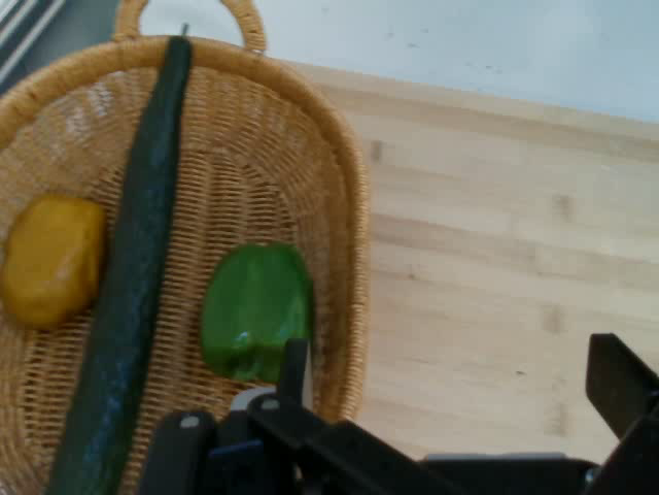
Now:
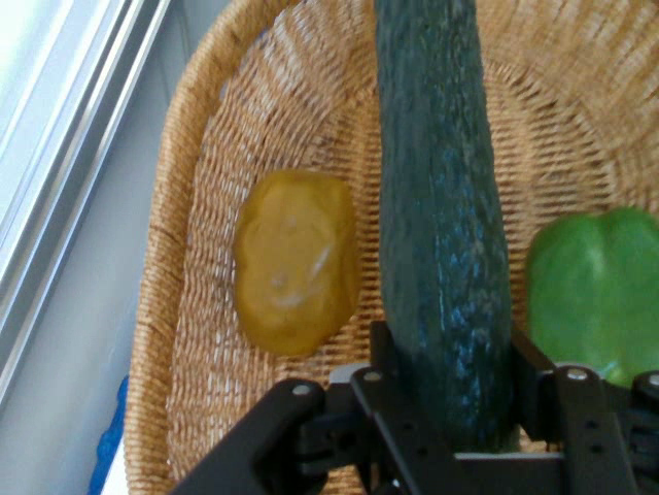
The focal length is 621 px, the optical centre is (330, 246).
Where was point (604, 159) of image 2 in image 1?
[294, 222]
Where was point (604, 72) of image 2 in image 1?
[301, 167]
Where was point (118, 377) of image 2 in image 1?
out of view
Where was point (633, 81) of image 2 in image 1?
[315, 175]
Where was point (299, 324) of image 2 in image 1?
[44, 300]
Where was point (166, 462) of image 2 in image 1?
out of view
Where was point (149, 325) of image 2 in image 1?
out of view
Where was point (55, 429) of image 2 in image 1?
out of view
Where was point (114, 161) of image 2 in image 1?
out of view
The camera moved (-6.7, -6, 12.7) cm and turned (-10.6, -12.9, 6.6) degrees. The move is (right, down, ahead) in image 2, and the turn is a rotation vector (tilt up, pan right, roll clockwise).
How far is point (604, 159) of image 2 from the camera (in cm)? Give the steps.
Match in image 1: (294, 222)
Lens distortion: small
Without the rotation = (294, 222) rotated by (10.6, 12.9, -6.6) degrees = (426, 100)
Parallax in x = 426 - 604 = -178 px
Pixels from centre = 426 - 330 = 96 px
Depth = (focal length * move right - pixels from centre * move ahead) / parallax = (621 * (-6.7) - 96 * 12.7) / (-178) = (-4160.7 - 1219.2) / (-178) = -5379.9 / (-178) = 30.2 cm
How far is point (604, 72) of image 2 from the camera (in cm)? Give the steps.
Match in image 1: (301, 167)
Lens distortion: small
Without the rotation = (301, 167) rotated by (10.6, 12.9, -6.6) degrees = (427, 40)
Parallax in x = 427 - 604 = -177 px
Pixels from centre = 427 - 330 = 97 px
Depth = (focal length * move right - pixels from centre * move ahead) / parallax = (621 * (-6.7) - 97 * 12.7) / (-177) = (-4160.7 - 1231.9) / (-177) = -5392.6 / (-177) = 30.5 cm
